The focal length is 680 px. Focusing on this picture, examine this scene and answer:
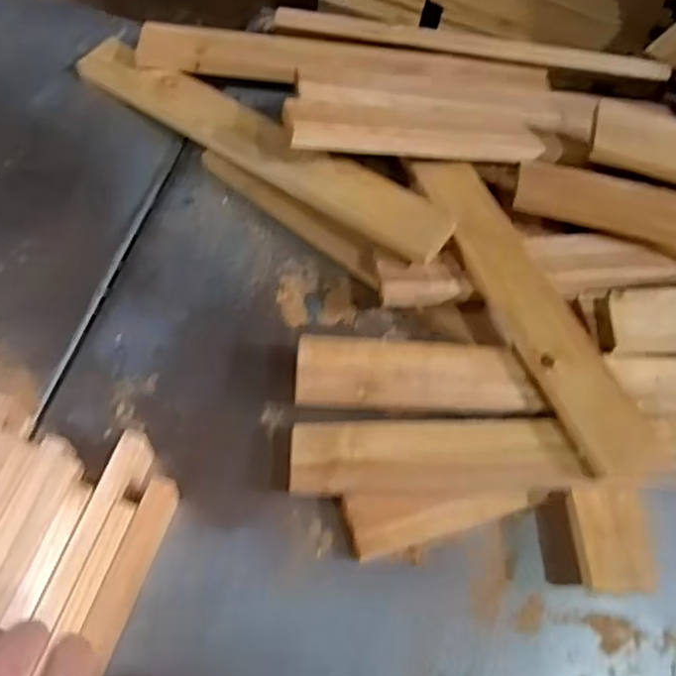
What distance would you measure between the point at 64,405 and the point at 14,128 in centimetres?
36.3

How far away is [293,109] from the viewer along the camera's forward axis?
27.22 inches

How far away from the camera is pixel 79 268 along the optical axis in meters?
0.72

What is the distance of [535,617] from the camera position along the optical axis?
0.60 metres

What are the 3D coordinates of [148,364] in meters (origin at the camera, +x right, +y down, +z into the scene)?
(-0.188, 0.025, 0.671)

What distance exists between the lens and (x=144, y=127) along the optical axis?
0.79 m

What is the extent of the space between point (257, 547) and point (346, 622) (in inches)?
3.88

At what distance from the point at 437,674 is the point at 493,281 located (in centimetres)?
35.6

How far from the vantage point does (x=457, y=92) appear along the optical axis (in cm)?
79.4

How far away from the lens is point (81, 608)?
0.52m

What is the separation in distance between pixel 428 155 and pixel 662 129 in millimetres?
255

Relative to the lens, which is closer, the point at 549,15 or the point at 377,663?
the point at 377,663

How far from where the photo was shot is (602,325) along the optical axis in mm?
674

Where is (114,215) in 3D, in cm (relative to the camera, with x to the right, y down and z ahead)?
(-24.9, -13.7, 75.3)

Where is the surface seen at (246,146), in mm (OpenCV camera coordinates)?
(-102, -214, 749)

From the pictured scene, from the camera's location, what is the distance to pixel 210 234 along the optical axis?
0.75m

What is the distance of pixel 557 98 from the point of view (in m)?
0.81

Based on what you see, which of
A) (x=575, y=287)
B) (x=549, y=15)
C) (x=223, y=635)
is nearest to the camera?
(x=223, y=635)

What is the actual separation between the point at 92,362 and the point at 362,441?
27.7cm

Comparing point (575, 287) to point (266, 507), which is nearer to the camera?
point (266, 507)

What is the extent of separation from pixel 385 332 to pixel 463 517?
0.20 meters

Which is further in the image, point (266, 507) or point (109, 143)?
point (109, 143)

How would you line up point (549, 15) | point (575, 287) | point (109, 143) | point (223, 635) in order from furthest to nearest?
point (549, 15)
point (109, 143)
point (575, 287)
point (223, 635)
